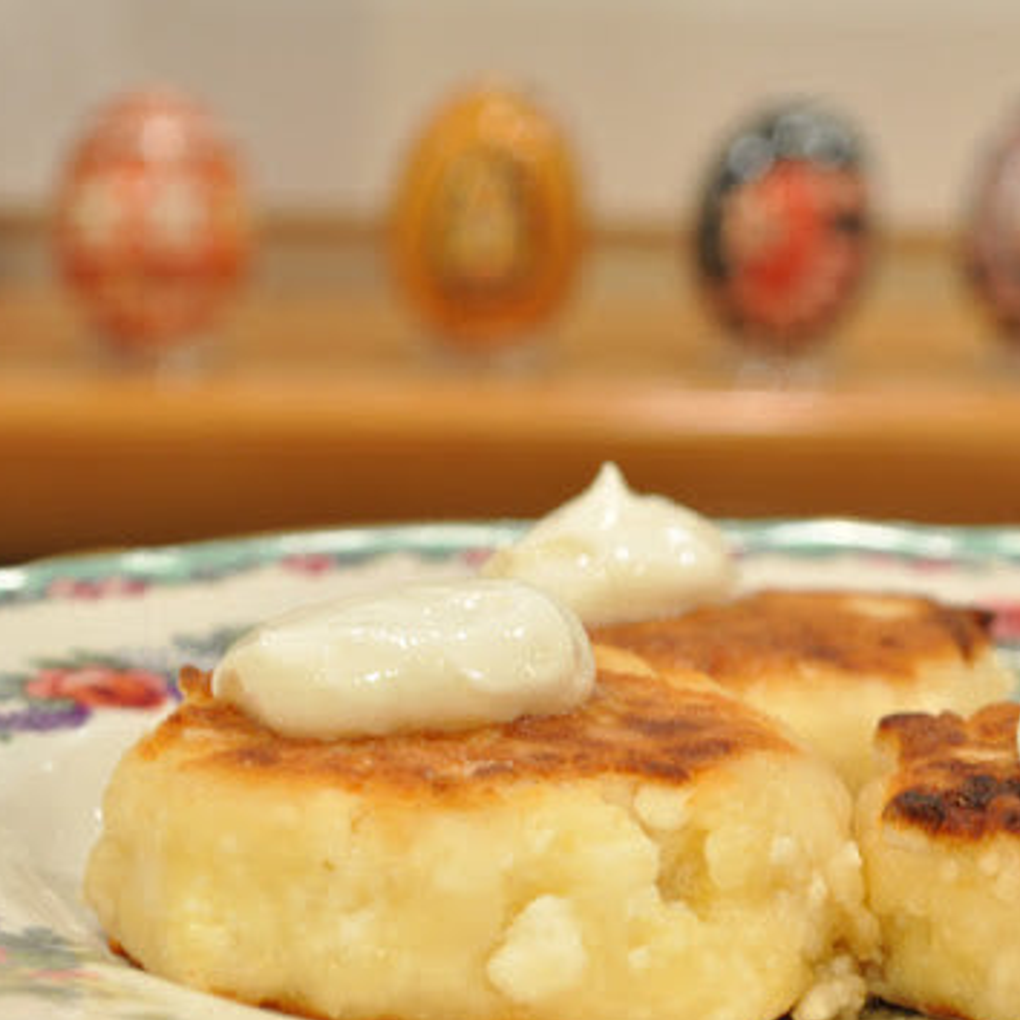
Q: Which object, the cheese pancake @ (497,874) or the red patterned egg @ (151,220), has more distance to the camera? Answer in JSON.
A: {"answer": "red patterned egg"}
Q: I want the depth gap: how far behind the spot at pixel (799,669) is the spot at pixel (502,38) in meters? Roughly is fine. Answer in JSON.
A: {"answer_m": 0.48}
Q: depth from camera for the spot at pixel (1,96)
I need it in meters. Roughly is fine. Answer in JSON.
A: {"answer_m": 0.97}
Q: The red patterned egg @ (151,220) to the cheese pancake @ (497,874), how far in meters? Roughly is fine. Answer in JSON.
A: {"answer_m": 0.41}
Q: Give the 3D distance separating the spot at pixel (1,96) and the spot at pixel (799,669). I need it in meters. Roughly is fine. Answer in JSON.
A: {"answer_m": 0.54}
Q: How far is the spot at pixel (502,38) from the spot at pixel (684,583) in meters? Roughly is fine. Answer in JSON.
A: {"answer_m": 0.49}
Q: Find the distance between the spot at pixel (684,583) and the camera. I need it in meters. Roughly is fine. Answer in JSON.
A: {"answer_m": 0.51}
